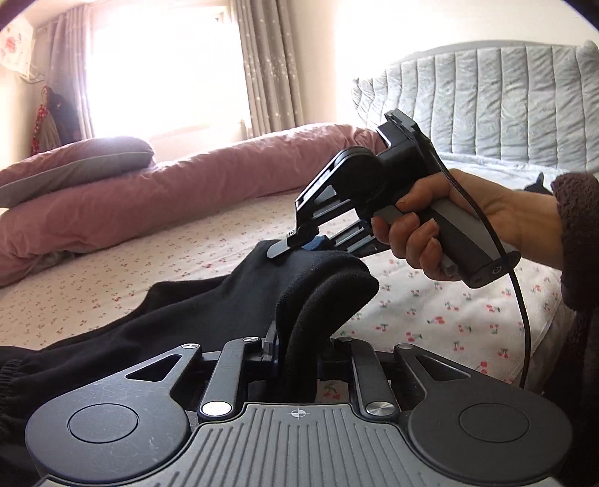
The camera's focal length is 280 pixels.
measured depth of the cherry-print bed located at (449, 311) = 0.24m.
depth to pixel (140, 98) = 1.86m.
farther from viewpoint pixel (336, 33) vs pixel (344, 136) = Pixel (336, 33).
